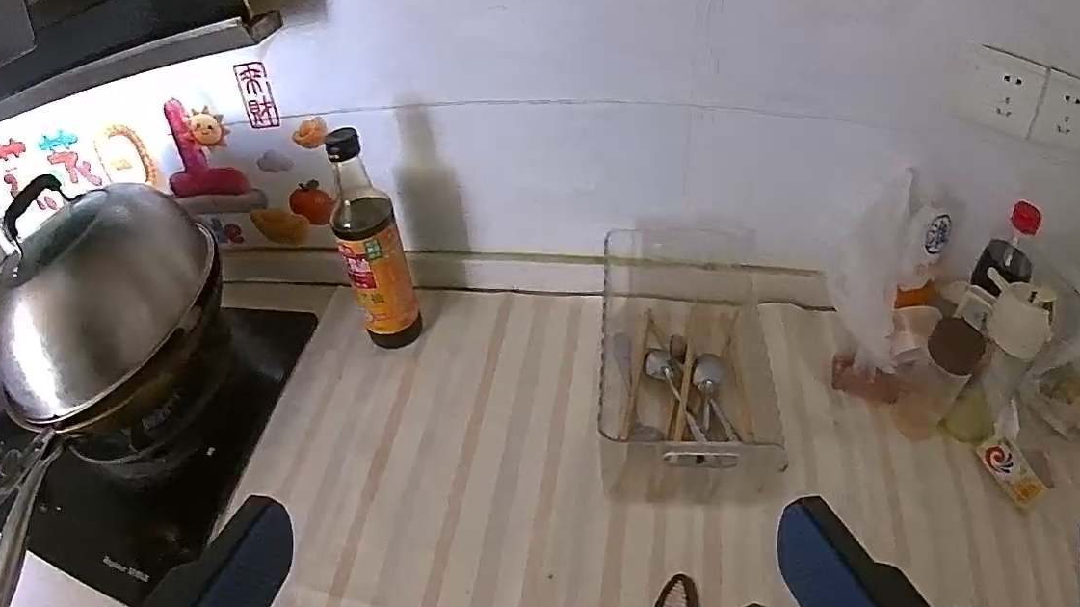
the sauce bottle seen at (373, 262) aperture needed (inches) = 2.3
the sauce bottle seen at (373, 262) to the lidded wok seen at (103, 320) dist (inches) = 9.6
the desk seen at (450, 445) distance from viewpoint (inches) = 19.7
